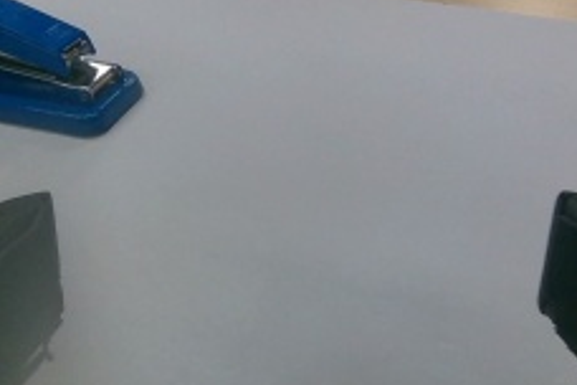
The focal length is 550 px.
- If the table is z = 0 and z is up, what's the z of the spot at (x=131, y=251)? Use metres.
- 0.000 metres
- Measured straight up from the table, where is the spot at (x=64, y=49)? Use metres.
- 0.034 metres
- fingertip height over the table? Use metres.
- 0.073 metres
